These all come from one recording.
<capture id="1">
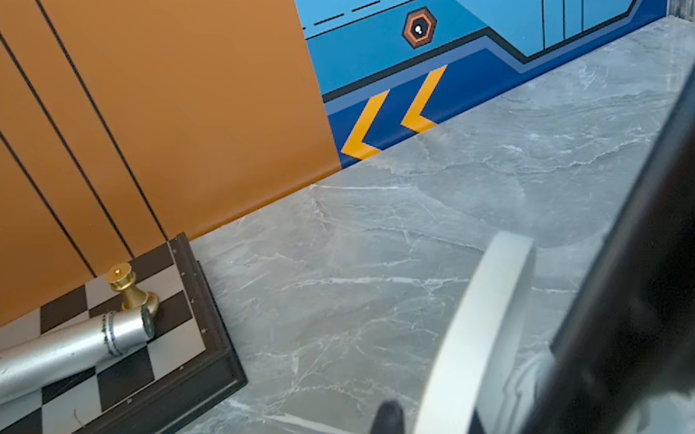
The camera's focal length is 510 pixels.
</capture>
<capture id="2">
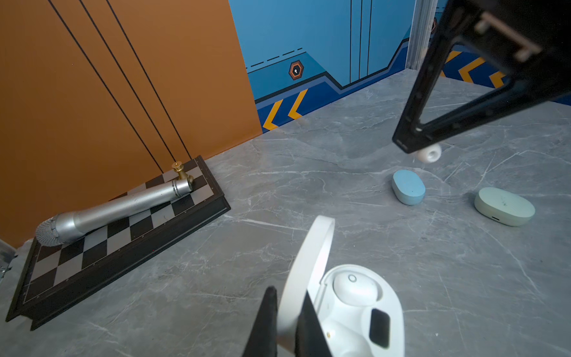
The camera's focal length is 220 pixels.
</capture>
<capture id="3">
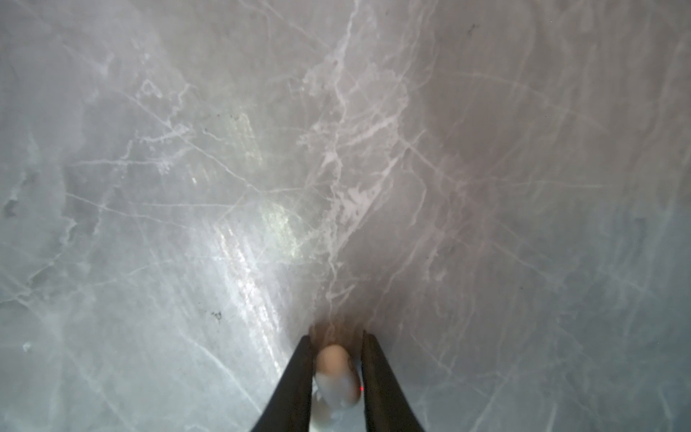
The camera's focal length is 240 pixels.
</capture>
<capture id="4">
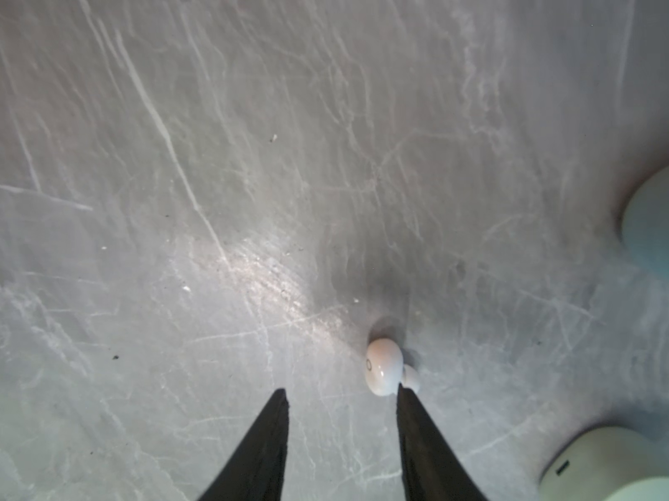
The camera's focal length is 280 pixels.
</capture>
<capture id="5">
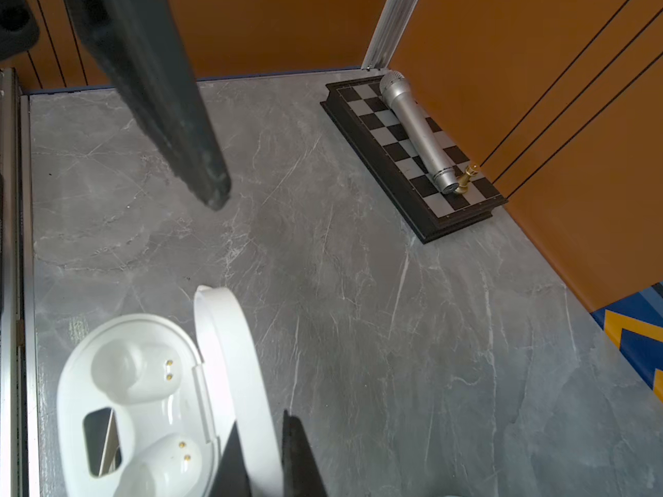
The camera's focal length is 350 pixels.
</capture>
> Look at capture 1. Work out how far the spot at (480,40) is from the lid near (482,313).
About 59.7 centimeters, straight-line.
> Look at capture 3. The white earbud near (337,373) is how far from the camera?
Approximately 8.6 centimeters.
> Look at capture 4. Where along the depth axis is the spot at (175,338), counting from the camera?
13.0 centimeters or so.
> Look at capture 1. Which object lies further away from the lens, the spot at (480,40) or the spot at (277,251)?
The spot at (480,40) is more distant.
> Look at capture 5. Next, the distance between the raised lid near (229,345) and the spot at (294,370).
Around 32.6 centimeters.
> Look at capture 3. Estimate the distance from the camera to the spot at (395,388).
Around 6.9 centimeters.
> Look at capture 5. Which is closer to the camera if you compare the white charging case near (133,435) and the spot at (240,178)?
The white charging case near (133,435) is the nearer one.
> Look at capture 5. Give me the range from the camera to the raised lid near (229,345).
8.1 centimeters, roughly.
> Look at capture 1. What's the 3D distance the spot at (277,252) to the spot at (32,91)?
Roughly 24.6 centimeters.
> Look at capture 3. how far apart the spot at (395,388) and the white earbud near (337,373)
2.5 centimeters or so.
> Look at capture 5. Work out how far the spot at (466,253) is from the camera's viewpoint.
That's 56.9 centimeters.
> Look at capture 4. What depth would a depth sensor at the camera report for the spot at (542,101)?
Close to 8.8 centimeters.
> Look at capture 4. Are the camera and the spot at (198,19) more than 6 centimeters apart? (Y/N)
Y
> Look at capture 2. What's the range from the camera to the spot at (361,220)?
Somewhere near 34.7 centimeters.
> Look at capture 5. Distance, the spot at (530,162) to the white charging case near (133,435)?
Roughly 68.2 centimeters.
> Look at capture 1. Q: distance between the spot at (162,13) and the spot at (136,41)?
Around 3.4 centimeters.
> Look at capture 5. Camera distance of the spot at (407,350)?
Roughly 45.1 centimeters from the viewpoint.
